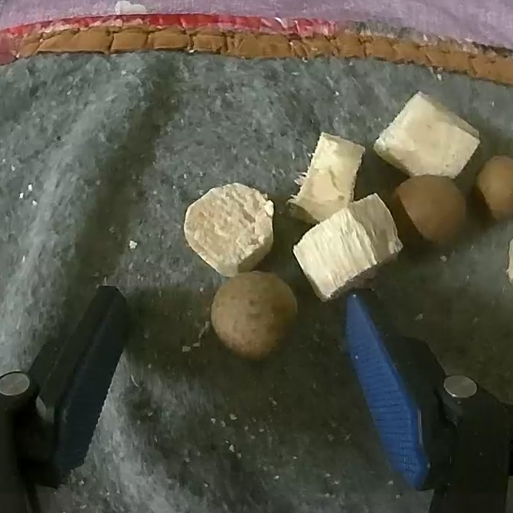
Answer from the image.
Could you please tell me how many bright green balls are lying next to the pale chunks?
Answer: The balls beside the pale chunks are brown, not bright green.
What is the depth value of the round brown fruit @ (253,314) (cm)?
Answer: 10.4 cm
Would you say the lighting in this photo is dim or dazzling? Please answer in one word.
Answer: Dim
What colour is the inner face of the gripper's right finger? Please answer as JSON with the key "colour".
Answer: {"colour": "blue"}
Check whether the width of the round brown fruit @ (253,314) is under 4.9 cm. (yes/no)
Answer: yes
